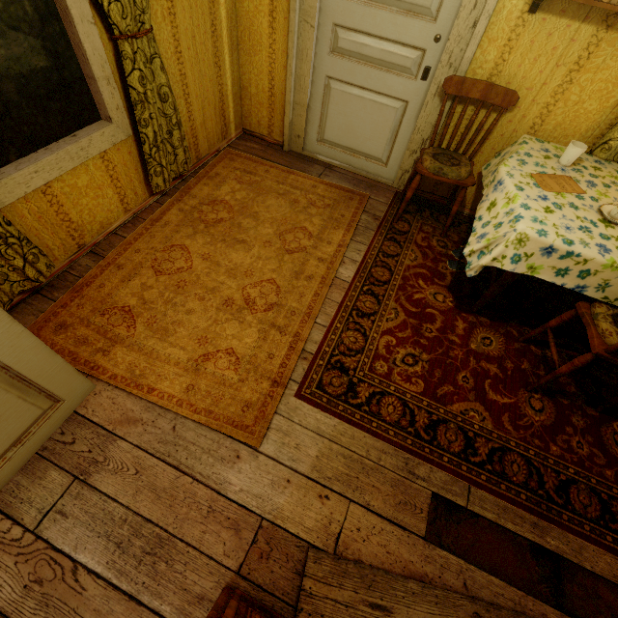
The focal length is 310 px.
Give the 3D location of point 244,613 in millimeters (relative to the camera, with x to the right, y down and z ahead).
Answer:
(-240, 1139, 1155)

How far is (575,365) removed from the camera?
1825mm

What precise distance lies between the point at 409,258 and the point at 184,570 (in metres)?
2.57

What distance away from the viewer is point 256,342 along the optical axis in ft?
6.86

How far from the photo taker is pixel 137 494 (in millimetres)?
1549

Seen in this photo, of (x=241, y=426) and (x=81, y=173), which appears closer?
(x=241, y=426)

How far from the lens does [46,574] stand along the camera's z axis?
1.35m

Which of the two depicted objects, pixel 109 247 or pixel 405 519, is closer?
pixel 405 519

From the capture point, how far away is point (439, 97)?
2617 mm

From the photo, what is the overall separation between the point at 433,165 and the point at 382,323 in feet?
4.54

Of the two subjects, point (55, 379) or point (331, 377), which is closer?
point (55, 379)

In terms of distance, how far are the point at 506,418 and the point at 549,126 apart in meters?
2.30

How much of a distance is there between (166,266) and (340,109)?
228cm

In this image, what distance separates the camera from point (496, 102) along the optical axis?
2385mm

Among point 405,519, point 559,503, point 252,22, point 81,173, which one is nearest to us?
point 405,519

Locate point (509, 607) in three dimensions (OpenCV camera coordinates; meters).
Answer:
(0.95, 1.42, 1.47)

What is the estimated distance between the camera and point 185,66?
2516 millimetres

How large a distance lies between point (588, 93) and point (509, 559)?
3096 mm

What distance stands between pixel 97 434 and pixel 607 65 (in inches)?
157

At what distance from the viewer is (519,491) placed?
1755 mm

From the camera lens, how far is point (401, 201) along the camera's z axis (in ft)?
10.5

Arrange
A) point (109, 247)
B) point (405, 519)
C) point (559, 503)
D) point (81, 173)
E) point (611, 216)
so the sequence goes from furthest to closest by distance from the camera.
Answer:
1. point (109, 247)
2. point (81, 173)
3. point (611, 216)
4. point (559, 503)
5. point (405, 519)

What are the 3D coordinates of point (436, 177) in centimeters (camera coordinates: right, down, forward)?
(105, -108, 254)
